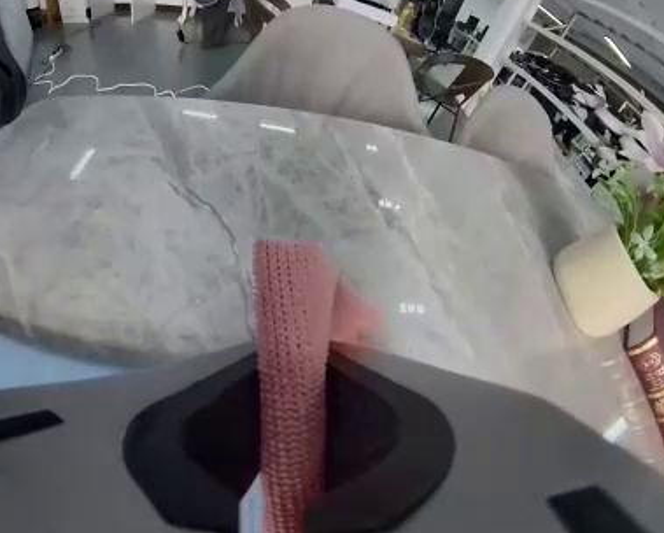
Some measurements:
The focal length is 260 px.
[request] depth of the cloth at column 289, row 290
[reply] About 8.6 centimeters.
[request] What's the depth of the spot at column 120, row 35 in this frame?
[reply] About 139.9 centimeters.
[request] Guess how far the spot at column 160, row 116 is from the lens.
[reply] About 17.7 centimeters.
